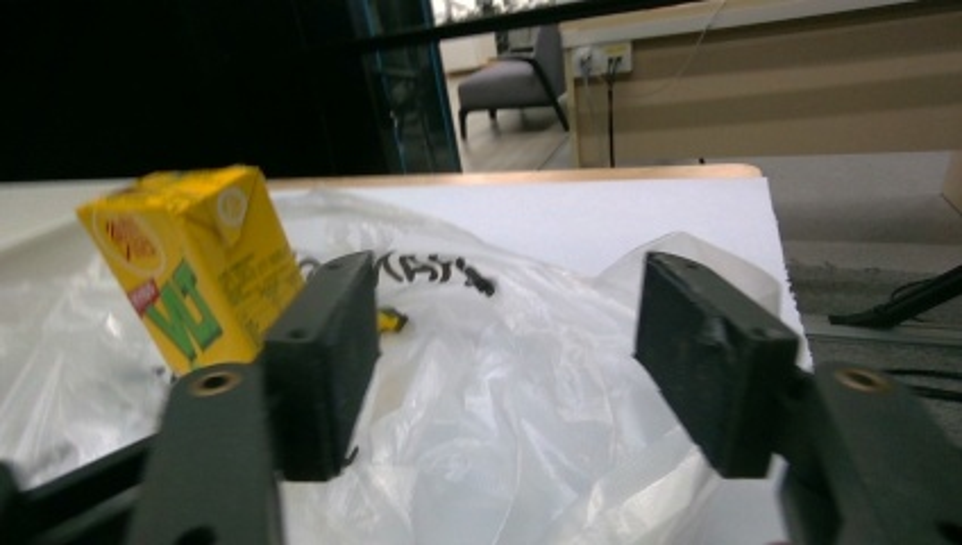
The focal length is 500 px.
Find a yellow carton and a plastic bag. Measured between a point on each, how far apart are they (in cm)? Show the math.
Yellow carton: pixel (189, 237), depth ≈ 17.7 cm
Plastic bag: pixel (522, 441), depth ≈ 18.4 cm
Offset across the image ≈ 14.2 cm
Depth offset = 18.4 - 17.7 = 0.7 cm
Distance = sqrt(offset across the image^2 + depth offset^2) = sqrt(14.2^2 + 0.7^2) = 14.2 cm
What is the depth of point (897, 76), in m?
1.142
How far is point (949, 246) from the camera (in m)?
1.272
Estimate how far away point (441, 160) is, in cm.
207.9
